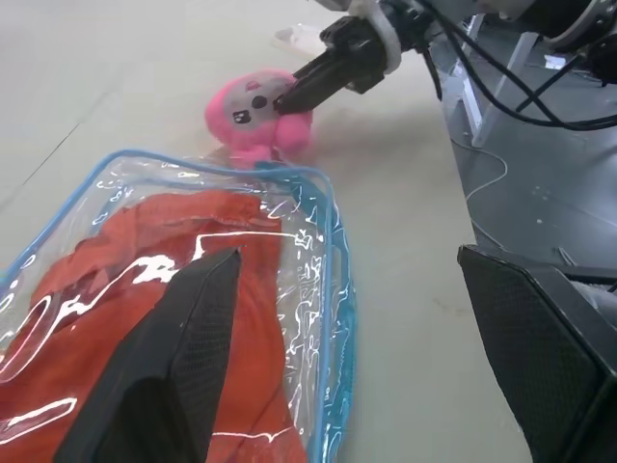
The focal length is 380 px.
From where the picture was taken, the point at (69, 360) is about 210 mm away.
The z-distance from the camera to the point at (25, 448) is 183 mm.
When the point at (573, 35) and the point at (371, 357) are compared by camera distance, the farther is the point at (573, 35).
